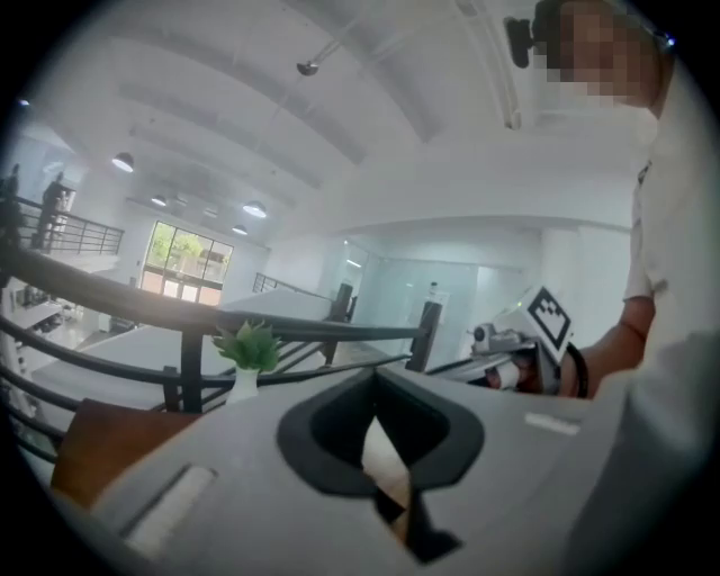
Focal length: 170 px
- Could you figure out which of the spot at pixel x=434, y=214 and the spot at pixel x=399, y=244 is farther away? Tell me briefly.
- That's the spot at pixel x=399, y=244.
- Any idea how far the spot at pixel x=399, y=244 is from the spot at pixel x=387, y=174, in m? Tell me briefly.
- About 2.27 metres apart.
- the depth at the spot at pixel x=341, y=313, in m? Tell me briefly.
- 2.76 metres.
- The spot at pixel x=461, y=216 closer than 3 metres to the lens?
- yes
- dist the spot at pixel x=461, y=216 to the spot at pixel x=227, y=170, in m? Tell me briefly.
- Straight line: 5.91 metres.
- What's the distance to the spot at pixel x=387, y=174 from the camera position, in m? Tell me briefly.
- It's 2.58 metres away.
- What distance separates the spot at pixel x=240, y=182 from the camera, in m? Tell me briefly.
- Looks like 3.86 metres.
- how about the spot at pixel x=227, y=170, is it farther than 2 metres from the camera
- yes
